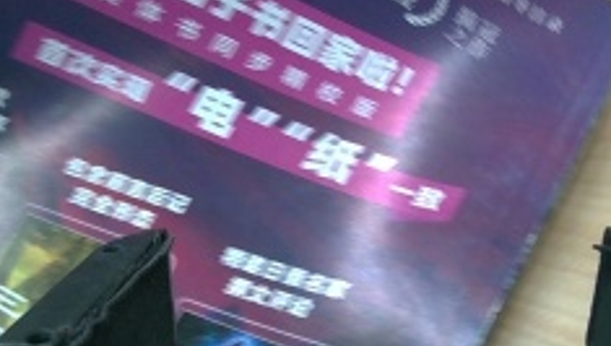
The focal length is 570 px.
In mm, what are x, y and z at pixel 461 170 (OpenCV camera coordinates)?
(41, -1, 146)

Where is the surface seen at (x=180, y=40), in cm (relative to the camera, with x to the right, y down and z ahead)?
(-3.1, -3.3, 14.7)

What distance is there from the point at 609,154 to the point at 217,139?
101mm

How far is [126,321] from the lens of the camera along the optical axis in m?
0.073

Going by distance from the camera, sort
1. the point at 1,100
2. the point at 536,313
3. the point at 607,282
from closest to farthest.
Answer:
the point at 607,282
the point at 536,313
the point at 1,100

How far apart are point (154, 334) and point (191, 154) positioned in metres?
0.070

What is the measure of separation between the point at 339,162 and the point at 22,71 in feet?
0.264

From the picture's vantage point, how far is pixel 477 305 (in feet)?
0.402

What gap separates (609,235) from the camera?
0.084m

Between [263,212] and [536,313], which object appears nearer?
[536,313]

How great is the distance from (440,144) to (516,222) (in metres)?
0.029

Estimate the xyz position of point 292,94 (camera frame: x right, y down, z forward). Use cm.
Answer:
(-0.3, -2.0, 15.0)

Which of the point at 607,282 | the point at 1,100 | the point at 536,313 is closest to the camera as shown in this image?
the point at 607,282

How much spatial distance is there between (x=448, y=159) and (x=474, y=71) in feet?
0.089

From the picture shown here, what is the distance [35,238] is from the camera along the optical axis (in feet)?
0.455

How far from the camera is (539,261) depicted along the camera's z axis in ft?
0.426

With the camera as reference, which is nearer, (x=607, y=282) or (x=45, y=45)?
(x=607, y=282)

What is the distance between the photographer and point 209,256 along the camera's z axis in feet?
0.461

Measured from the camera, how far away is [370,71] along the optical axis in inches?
6.02

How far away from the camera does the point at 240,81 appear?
148mm

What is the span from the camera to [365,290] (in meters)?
0.133

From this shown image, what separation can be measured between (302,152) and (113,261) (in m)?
0.076

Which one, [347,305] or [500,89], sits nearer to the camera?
[347,305]
